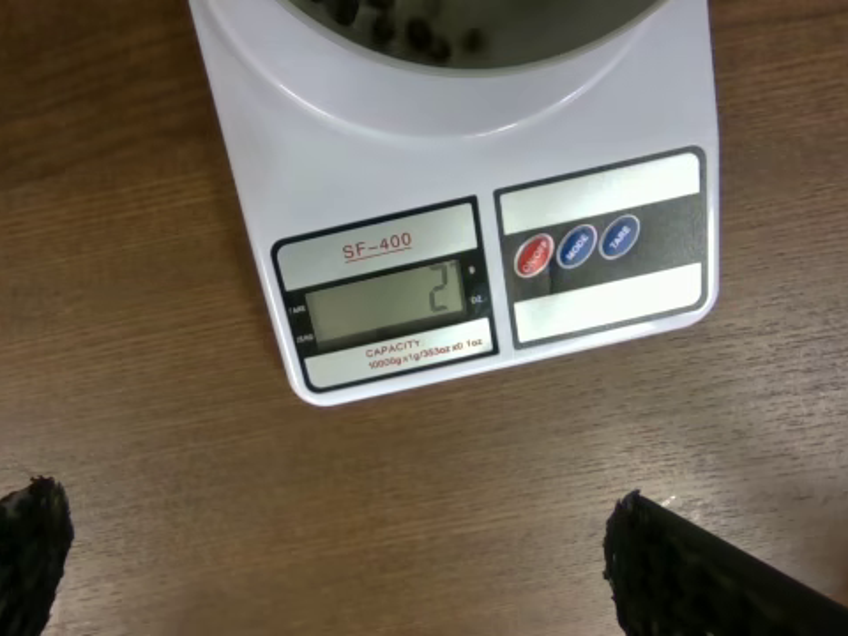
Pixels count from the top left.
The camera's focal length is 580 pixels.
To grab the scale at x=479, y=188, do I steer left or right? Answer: Right
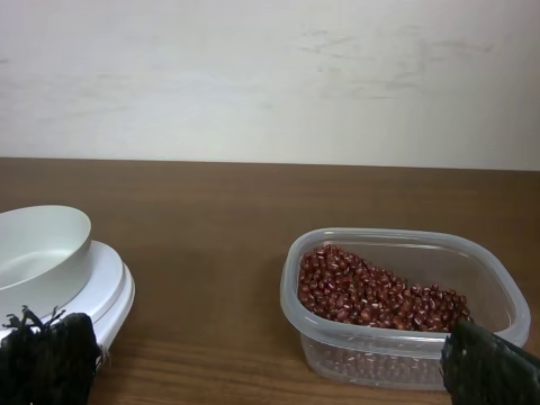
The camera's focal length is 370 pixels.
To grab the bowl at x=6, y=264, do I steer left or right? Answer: Left
